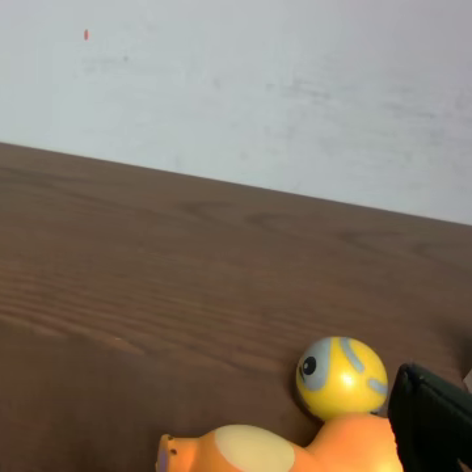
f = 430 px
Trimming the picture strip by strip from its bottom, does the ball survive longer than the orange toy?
yes
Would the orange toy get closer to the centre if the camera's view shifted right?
yes
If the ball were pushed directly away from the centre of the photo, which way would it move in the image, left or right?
right
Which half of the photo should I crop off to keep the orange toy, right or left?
left
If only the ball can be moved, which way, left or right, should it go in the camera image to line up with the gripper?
left
